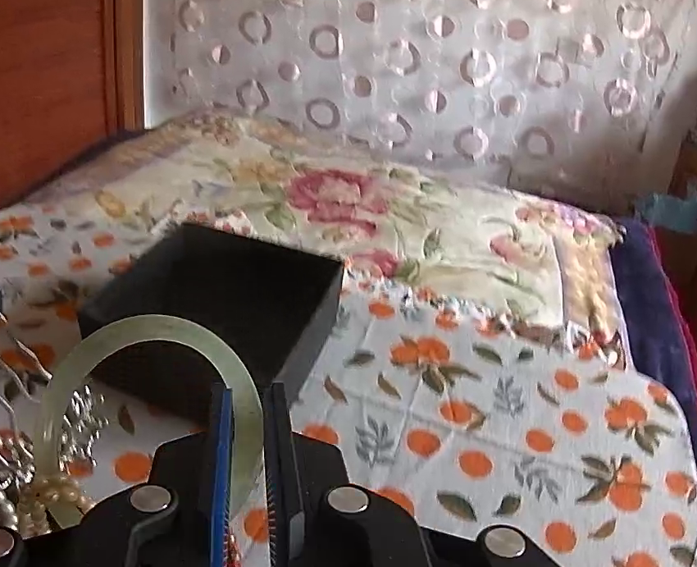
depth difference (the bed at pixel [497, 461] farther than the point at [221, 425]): 7.3in
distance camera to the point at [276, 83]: 82.4in
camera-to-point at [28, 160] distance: 39.5in
